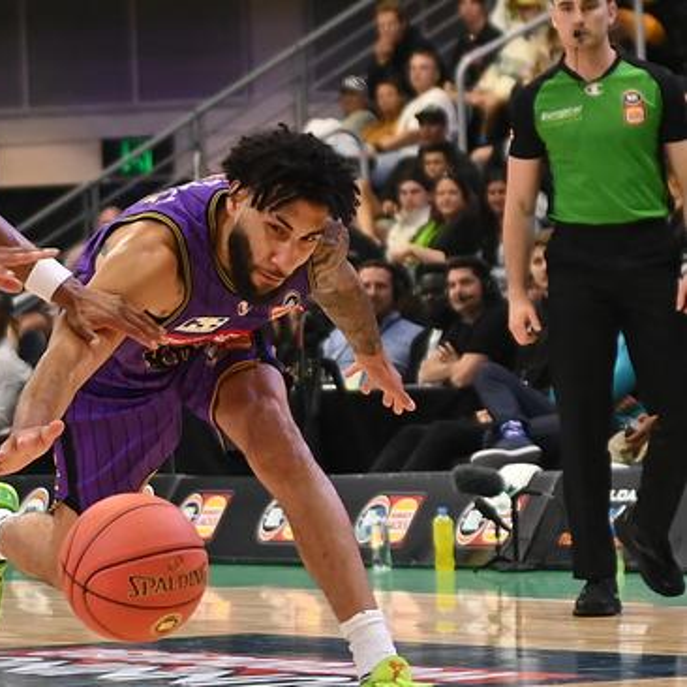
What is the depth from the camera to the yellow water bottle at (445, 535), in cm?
1117.2
